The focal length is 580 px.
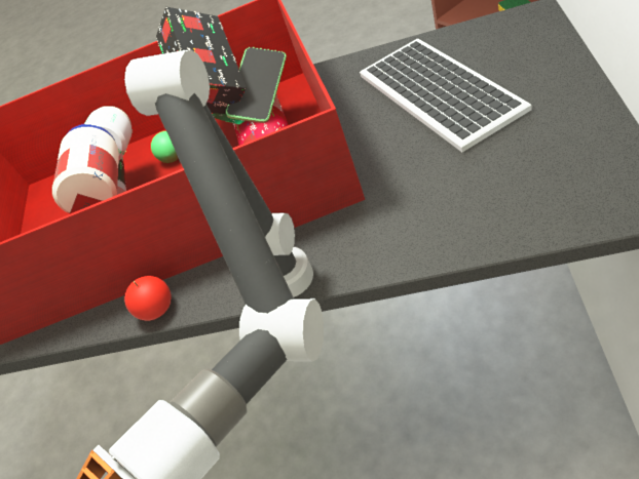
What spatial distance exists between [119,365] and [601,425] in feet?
4.06

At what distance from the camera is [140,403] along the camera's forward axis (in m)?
1.55

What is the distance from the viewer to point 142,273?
0.86 metres

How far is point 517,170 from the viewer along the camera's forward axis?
82.0 cm

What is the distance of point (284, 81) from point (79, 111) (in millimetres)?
389

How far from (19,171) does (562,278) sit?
4.084ft

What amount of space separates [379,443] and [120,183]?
0.79 m

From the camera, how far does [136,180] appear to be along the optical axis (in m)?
1.07

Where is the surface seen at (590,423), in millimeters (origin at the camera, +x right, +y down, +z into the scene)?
(557, 379, 1199)

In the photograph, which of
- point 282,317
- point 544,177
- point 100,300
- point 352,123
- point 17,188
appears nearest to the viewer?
point 282,317

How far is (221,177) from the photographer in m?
0.51

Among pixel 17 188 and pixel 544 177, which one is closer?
pixel 544 177

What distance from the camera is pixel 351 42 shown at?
244.0 centimetres

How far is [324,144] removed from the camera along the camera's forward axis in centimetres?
78.1

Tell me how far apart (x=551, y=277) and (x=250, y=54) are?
93.2 cm

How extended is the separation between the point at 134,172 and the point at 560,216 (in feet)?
2.44

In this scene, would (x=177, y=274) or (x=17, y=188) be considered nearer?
(x=177, y=274)

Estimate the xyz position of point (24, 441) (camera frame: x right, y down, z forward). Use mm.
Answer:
(-803, 550, 1581)

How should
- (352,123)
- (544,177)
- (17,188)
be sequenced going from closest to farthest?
(544,177), (352,123), (17,188)

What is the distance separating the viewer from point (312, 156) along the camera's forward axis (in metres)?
0.79

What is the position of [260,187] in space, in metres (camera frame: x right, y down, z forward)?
(-0.082, -0.072, 0.805)

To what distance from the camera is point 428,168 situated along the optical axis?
87.3 centimetres
